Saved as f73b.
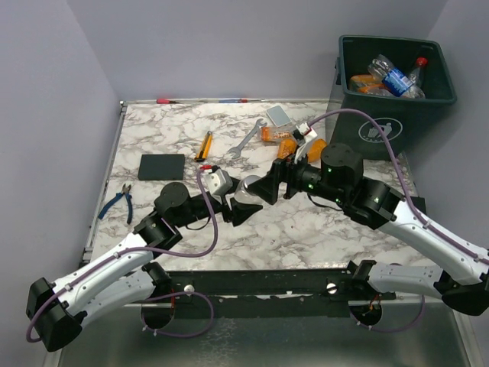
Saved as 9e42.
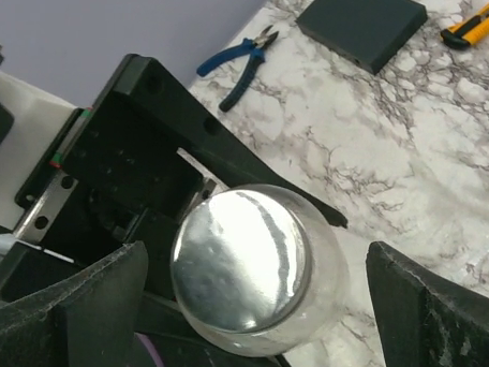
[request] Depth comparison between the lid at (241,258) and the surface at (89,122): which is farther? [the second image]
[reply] surface at (89,122)
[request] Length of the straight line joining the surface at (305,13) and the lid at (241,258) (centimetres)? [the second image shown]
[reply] 55.2
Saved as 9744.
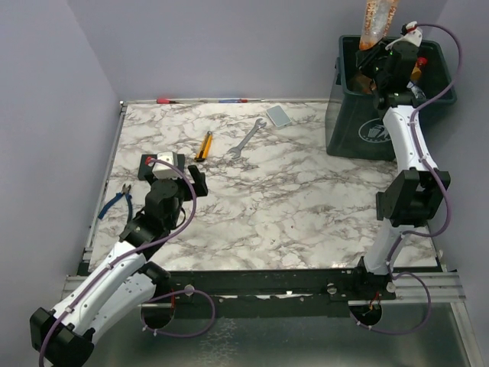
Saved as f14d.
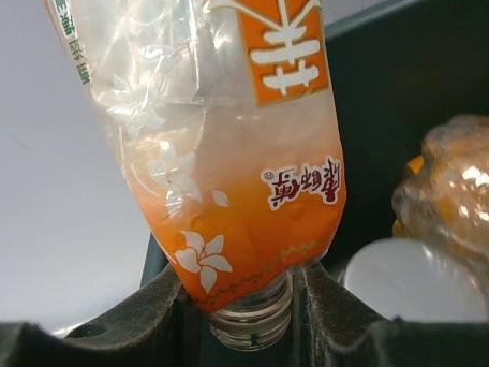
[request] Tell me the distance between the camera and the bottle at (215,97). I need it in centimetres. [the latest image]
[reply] 9.0
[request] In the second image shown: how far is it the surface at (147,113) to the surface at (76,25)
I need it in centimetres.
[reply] 51.9
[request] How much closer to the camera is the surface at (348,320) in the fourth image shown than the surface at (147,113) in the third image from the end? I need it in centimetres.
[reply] 11.0
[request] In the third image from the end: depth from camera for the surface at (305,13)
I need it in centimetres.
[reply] 61.9
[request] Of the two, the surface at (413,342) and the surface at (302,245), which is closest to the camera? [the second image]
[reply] surface at (413,342)
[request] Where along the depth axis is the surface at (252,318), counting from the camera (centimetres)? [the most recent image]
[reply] 12.5
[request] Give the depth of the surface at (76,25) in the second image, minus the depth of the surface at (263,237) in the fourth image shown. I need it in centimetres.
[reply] 52.2
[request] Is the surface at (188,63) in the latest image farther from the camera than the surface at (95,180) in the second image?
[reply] no
